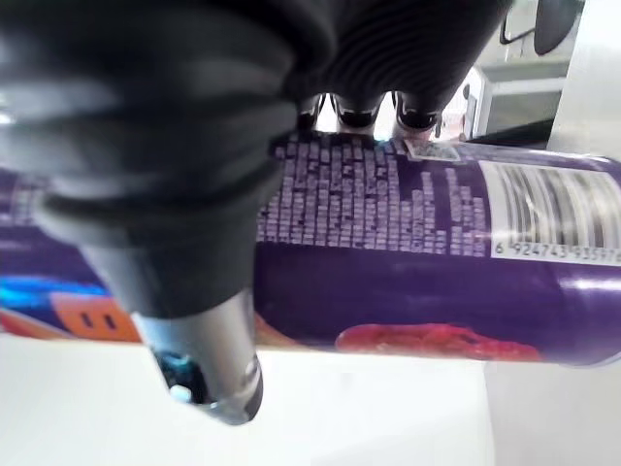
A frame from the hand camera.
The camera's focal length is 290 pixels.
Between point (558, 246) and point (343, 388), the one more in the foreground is point (558, 246).
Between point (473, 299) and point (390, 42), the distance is 2.6 inches.
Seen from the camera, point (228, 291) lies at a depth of 2.4 inches.
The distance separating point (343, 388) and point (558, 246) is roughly 24.2 inches.
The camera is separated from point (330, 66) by 2.6 inches.
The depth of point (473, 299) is 3.1 inches.
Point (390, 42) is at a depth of 2.4 inches.
